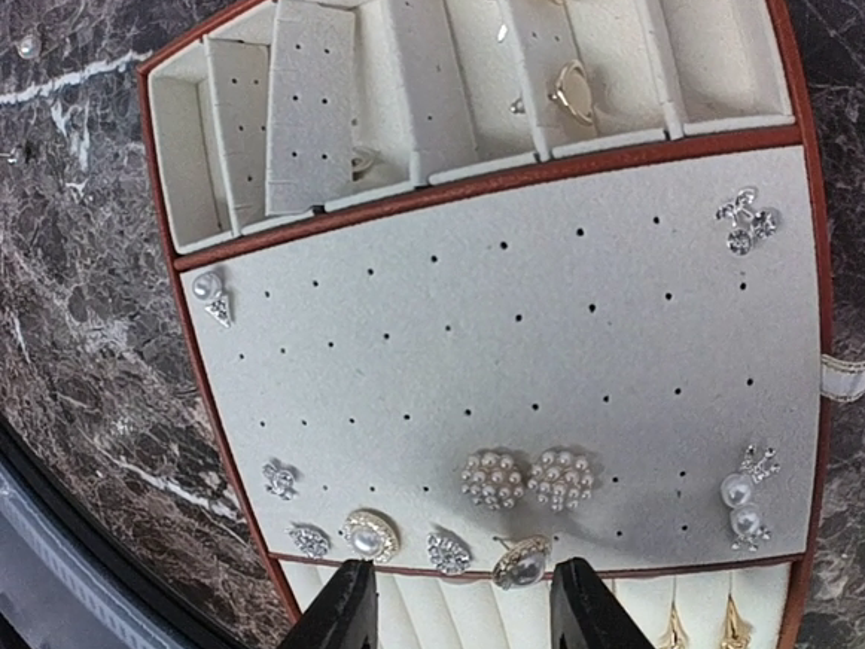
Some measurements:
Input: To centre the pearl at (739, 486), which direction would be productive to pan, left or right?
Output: right
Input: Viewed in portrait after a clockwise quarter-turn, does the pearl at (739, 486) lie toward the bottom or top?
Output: bottom
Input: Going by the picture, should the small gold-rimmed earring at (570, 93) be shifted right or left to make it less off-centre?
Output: left
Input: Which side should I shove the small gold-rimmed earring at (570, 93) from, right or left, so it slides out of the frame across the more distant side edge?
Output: right
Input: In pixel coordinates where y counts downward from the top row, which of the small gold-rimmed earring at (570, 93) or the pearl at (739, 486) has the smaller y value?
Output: the small gold-rimmed earring
